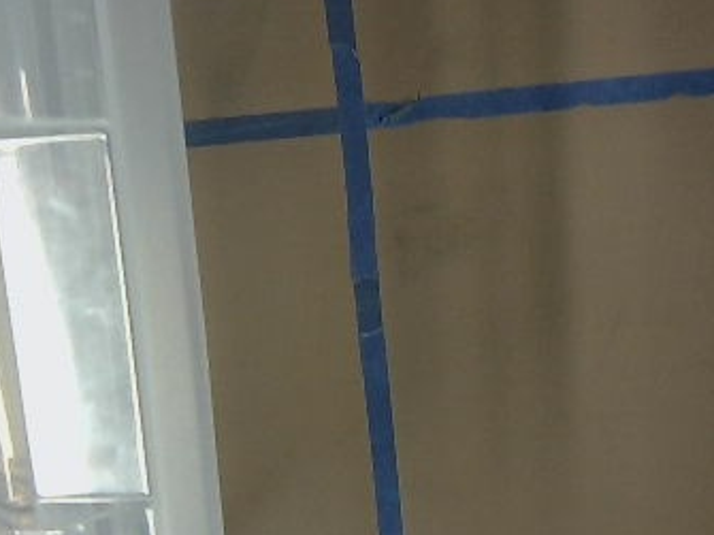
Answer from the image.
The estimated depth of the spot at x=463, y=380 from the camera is 16 inches.
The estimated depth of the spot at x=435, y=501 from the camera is 16 inches.
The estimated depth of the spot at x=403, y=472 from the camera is 16 inches.
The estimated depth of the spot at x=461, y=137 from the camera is 15 inches.
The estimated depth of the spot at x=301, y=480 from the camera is 16 inches.
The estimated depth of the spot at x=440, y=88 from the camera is 15 inches.
